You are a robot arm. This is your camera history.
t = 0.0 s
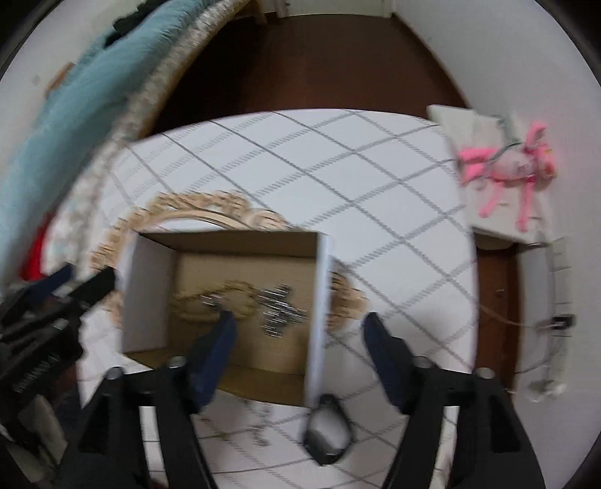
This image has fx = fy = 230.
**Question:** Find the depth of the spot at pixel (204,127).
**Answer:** About 29cm

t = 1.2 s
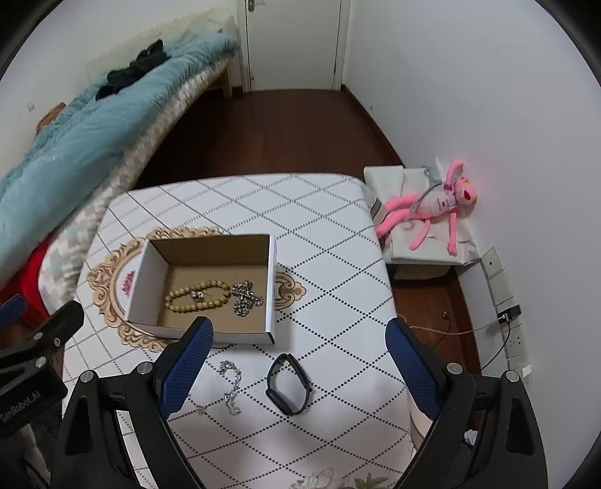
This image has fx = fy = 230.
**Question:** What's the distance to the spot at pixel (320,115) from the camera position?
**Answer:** About 150cm

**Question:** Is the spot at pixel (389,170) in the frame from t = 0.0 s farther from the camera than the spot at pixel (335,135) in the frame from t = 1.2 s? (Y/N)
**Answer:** N

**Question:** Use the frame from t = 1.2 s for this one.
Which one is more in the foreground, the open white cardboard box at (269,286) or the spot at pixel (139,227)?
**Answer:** The open white cardboard box at (269,286)

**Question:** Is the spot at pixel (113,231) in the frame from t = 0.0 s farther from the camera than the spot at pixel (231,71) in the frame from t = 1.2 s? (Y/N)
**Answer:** N

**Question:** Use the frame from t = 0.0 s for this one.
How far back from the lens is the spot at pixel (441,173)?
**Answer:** About 23cm

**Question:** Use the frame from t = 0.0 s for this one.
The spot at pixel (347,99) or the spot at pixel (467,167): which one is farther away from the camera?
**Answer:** The spot at pixel (347,99)

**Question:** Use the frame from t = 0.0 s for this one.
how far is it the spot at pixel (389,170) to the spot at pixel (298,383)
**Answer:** About 24cm

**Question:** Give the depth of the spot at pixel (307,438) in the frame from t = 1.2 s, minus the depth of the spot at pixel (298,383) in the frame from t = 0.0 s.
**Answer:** 4cm

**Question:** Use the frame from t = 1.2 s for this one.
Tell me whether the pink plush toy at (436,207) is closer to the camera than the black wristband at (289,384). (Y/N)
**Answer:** N

